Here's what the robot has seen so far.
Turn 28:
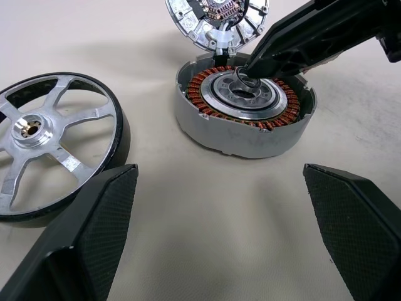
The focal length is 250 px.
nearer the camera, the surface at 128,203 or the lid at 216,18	the surface at 128,203
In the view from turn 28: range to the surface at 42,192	12.3 cm
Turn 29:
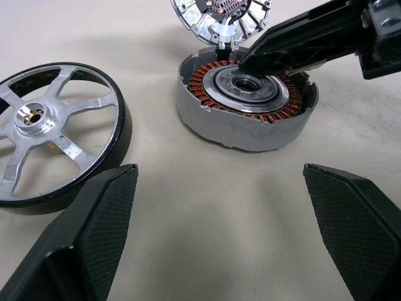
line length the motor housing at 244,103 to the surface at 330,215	8.3 cm
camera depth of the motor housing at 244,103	14.6 cm
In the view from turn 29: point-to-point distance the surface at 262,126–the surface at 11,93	14.1 cm
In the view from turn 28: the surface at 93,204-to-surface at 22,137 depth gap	5.9 cm
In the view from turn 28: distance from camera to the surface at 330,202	8.3 cm
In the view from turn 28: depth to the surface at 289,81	17.6 cm
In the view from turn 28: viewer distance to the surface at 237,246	11.2 cm
